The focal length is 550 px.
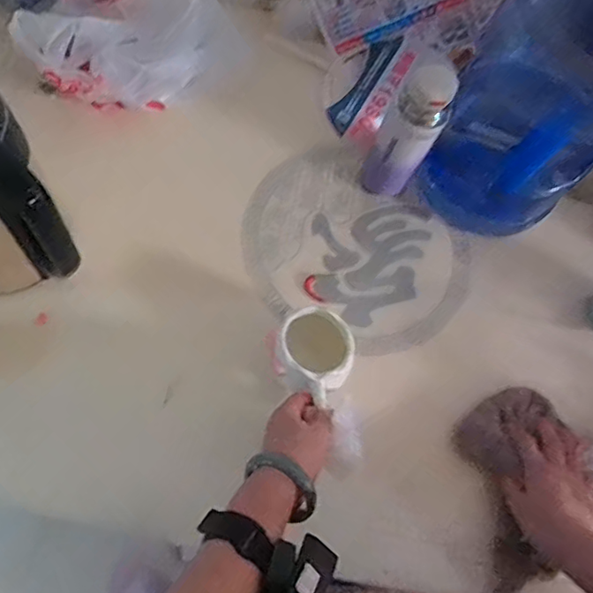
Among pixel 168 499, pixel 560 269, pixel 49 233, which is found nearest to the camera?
pixel 49 233

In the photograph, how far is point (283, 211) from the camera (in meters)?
0.75

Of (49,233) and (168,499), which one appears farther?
(168,499)

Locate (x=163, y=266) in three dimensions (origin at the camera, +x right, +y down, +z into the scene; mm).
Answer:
(-175, -41, 706)

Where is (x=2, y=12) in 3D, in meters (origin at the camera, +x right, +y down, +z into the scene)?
(-0.451, -0.434, 0.768)

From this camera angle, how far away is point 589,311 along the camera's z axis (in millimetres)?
748

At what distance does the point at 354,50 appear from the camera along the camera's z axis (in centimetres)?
87.1

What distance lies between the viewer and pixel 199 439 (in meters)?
0.63

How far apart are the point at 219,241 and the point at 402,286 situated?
0.25 meters

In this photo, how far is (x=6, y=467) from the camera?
59.8cm

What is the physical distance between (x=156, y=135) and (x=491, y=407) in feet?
1.84

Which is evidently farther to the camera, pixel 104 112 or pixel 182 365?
pixel 104 112

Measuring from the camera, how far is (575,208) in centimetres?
82.6

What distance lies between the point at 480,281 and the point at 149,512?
1.645 ft

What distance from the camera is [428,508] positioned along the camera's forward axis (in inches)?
26.26

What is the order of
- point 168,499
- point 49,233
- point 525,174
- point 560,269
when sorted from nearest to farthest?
1. point 49,233
2. point 168,499
3. point 525,174
4. point 560,269

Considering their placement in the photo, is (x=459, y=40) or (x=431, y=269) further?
(x=459, y=40)

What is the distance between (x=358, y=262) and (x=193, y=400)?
0.917ft

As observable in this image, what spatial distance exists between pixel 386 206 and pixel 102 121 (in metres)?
0.43

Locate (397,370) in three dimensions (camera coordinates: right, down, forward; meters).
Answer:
(0.121, 0.088, 0.710)

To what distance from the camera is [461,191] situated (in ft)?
2.50

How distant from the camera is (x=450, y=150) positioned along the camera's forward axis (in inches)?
28.82
